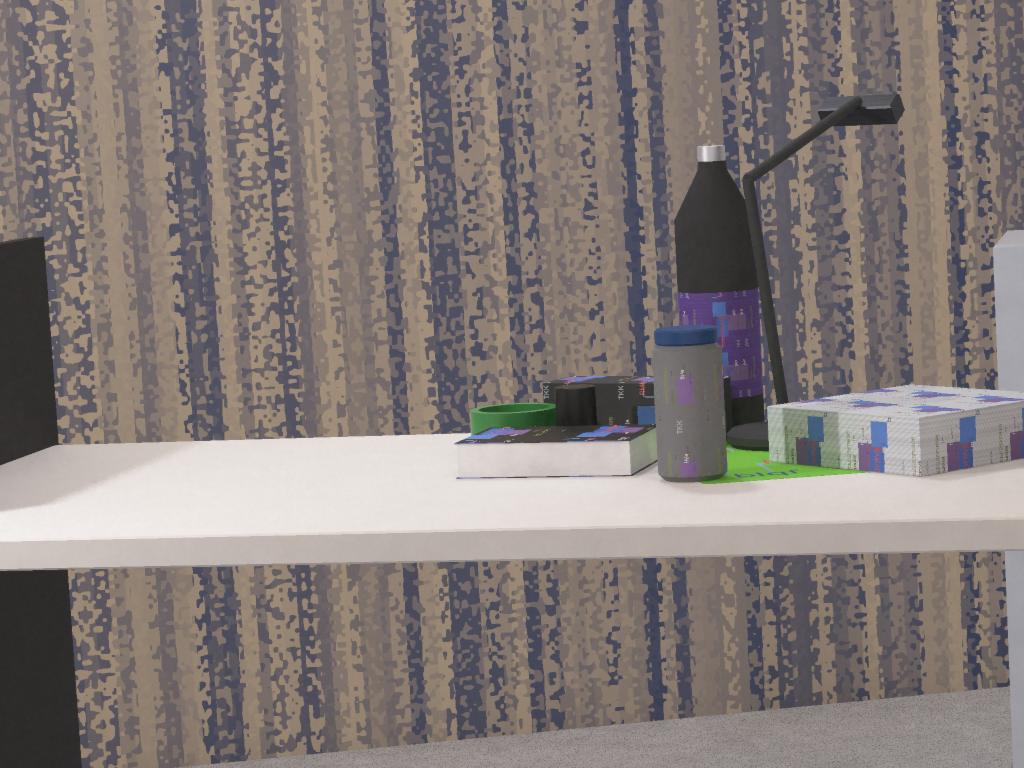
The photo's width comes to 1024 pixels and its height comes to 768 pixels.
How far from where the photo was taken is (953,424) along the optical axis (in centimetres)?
287.4

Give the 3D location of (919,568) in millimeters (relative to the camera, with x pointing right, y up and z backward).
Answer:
(769, -348, -5676)

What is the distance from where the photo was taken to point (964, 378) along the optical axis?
5659 mm

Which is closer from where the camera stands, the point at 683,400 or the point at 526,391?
the point at 683,400

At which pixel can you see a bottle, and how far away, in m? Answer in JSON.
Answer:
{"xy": [721, 278], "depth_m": 3.231}

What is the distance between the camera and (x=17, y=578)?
338.5 centimetres

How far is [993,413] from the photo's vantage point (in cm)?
290.7

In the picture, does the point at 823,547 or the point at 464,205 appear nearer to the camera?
the point at 823,547

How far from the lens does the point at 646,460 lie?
3036mm

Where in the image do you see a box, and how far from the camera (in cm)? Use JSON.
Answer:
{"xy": [900, 430], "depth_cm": 286.6}

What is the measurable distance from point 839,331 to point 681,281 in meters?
2.385

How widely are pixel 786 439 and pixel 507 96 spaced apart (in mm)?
2533

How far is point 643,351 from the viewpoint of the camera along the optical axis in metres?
5.535

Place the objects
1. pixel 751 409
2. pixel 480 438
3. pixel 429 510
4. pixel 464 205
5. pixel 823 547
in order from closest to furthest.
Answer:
pixel 823 547 < pixel 429 510 < pixel 480 438 < pixel 751 409 < pixel 464 205

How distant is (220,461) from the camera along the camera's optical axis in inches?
128.81

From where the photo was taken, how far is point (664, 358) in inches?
113.88

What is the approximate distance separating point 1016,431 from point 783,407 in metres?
0.231

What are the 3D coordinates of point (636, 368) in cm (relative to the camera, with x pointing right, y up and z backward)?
(22.9, 2.9, -553.6)

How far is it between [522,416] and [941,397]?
0.445 m
